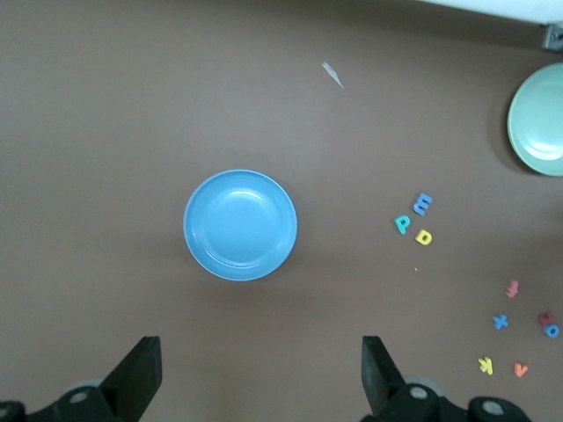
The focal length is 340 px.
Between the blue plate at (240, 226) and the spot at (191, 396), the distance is 35 centimeters.
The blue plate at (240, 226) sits 62 centimeters from the camera.
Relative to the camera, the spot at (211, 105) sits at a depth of 60 centimeters.
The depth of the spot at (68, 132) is 59 centimeters.
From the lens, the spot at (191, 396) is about 65 centimeters away.
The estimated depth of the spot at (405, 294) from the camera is 66 centimeters.
